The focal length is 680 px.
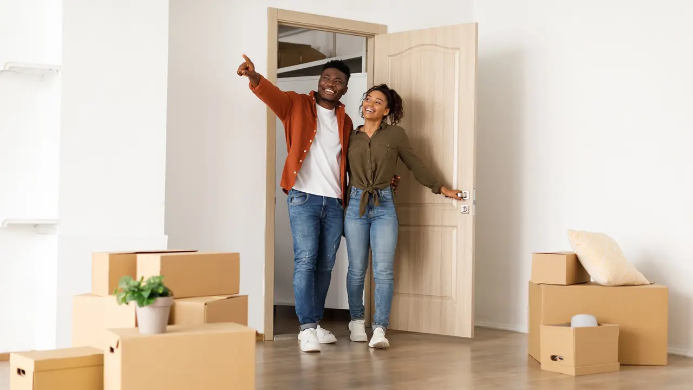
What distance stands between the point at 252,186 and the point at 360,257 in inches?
28.8

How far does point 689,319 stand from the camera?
3473 mm

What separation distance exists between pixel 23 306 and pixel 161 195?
0.83m

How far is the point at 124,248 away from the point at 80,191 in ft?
1.08

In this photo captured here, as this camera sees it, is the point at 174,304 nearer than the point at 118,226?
Yes

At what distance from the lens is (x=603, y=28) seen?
3887 millimetres

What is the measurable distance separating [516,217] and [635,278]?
1141 mm

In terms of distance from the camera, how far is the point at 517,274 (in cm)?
431

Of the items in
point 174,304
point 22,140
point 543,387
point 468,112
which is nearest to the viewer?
point 174,304

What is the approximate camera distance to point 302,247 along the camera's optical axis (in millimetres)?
3605

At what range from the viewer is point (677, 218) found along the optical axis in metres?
3.53

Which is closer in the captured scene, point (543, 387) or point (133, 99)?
point (543, 387)

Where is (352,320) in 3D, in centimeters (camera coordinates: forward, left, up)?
(383, -3, -71)

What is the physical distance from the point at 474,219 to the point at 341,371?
134cm

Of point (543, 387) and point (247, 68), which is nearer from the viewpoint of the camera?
point (543, 387)

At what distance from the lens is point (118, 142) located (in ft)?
10.5

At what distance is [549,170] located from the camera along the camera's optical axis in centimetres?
416

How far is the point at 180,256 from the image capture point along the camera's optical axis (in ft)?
7.49

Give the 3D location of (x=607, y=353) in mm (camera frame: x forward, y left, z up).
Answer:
(3049, -1173, -711)

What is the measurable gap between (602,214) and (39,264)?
2985 mm

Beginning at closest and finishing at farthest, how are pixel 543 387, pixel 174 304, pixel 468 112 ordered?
pixel 174 304, pixel 543 387, pixel 468 112

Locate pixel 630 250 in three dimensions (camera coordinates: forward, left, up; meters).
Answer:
(3.71, -1.55, -0.30)

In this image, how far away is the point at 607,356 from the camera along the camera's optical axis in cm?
305
